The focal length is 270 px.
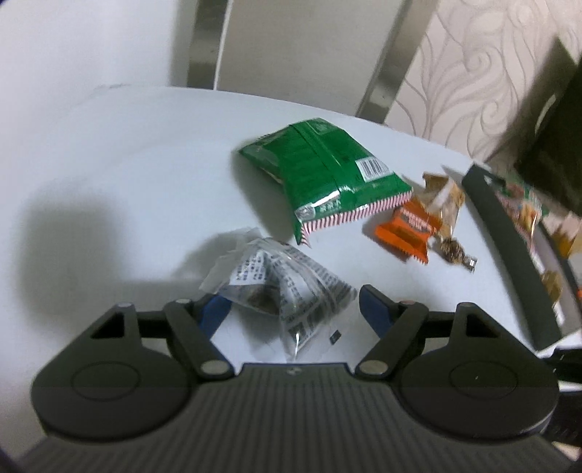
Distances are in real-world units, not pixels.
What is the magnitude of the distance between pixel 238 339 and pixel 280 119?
27.6 centimetres

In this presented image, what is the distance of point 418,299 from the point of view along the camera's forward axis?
0.200 m

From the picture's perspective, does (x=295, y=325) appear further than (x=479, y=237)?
No

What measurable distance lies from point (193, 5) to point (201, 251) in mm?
444

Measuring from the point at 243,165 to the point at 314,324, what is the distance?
0.177 meters

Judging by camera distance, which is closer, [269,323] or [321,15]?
[269,323]

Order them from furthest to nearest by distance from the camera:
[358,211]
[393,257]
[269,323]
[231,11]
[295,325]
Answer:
[231,11] > [393,257] > [358,211] > [269,323] > [295,325]

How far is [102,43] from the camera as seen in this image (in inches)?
12.37

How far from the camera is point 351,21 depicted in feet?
1.128

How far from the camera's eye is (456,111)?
0.523 metres

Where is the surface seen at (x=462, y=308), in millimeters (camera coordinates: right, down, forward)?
(61, 31, 81)

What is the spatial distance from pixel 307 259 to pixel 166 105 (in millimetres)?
287

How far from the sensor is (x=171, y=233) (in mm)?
178

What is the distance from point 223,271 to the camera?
126mm

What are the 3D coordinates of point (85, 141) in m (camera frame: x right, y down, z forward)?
(-0.223, -0.089, 0.213)

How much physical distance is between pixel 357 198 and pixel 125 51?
0.518 metres

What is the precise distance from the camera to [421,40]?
0.353 m

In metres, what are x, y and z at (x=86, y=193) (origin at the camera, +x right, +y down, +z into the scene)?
(-0.173, -0.026, 0.175)

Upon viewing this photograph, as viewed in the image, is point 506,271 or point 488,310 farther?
point 506,271

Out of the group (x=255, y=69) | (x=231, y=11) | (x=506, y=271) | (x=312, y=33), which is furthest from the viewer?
(x=255, y=69)

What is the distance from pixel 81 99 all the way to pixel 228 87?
0.839 ft

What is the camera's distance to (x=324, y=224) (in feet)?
0.642

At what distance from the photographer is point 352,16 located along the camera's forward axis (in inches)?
13.26
